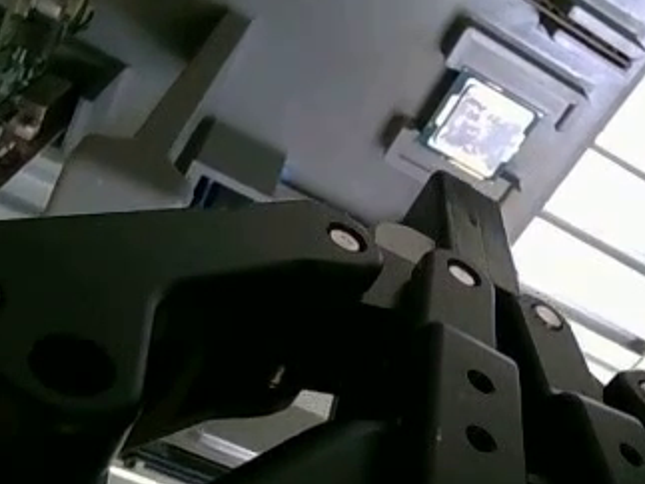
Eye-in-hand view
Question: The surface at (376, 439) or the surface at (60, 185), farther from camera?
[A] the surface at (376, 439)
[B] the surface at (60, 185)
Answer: B

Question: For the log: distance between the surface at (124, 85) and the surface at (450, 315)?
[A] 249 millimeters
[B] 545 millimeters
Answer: A

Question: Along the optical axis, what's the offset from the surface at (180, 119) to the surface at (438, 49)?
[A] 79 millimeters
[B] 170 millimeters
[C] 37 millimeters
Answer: A

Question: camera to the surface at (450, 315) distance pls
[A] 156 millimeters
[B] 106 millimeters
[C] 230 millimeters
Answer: B

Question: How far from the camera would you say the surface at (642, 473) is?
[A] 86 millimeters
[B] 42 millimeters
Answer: A

